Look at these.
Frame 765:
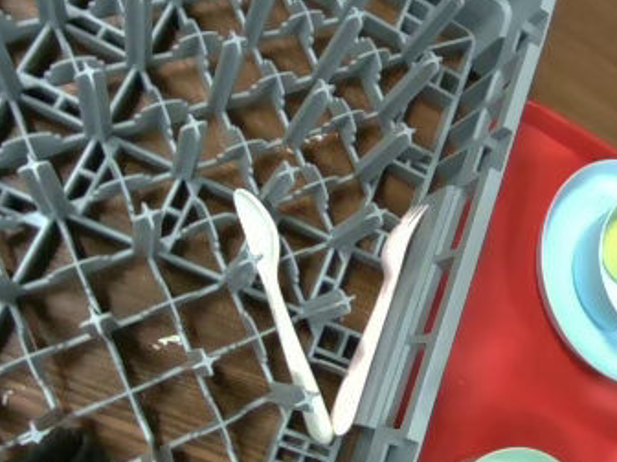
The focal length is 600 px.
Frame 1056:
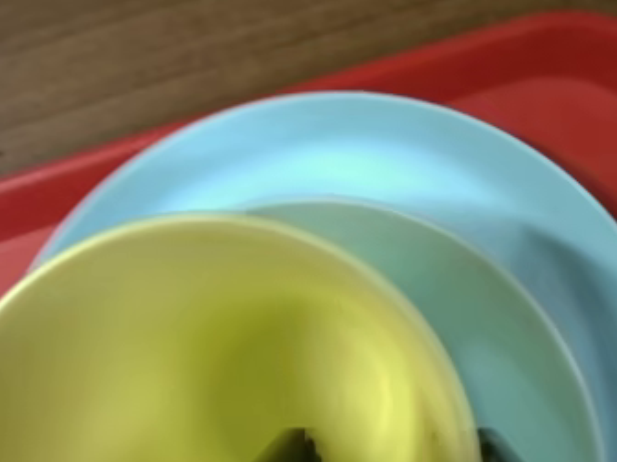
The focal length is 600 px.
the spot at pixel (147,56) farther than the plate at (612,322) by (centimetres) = 5.7
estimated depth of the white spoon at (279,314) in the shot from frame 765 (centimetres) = 35.6
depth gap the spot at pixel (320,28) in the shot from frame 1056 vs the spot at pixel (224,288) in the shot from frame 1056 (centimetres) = 9.1
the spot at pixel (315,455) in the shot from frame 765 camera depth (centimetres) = 36.3
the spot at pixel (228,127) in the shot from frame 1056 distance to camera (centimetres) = 17.6
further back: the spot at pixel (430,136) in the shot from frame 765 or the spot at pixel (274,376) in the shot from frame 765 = spot at pixel (430,136) in the shot from frame 765
